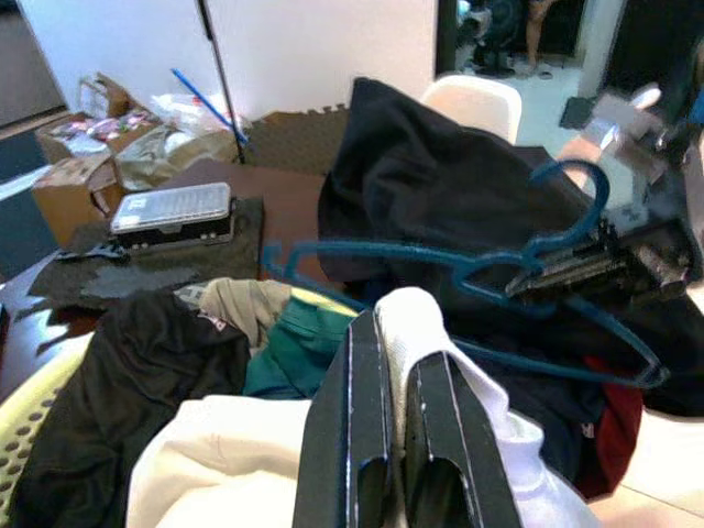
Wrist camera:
<question>Depth estimate for the point at (437,404), please.
(1) 4.1 centimeters
(2) 22.5 centimeters
(3) 12.8 centimeters
(4) 7.3 centimeters</question>
<answer>4</answer>
<question>The point at (551,403) vs the point at (308,432): is the first one nearer the camera?
(1) Yes
(2) No</question>
<answer>2</answer>
<question>Taking depth into account, what's the distance between the point at (574,447) and the point at (551,403)?
(1) 11.0 centimeters
(2) 17.3 centimeters
(3) 4.4 centimeters
(4) 7.0 centimeters</question>
<answer>3</answer>
<question>Checking: how far is the point at (437,404) from the point at (348,394) in centimetres?</question>
<answer>1.5 centimeters</answer>
<question>Is distance camera to the point at (354,476) smaller than 8.8 centimeters?
(1) No
(2) Yes</question>
<answer>2</answer>
<question>From the camera, how far is the point at (343,185)?
(1) 29.3 centimeters
(2) 81.7 centimeters
(3) 48.9 centimeters
(4) 136.4 centimeters</question>
<answer>3</answer>
<question>Check: the point at (348,394) nearer than 10 centimeters to camera?
(1) No
(2) Yes</question>
<answer>2</answer>
<question>What's the z-distance of the point at (574,447) from the camera?
(1) 23.3 centimeters
(2) 38.0 centimeters</question>
<answer>2</answer>
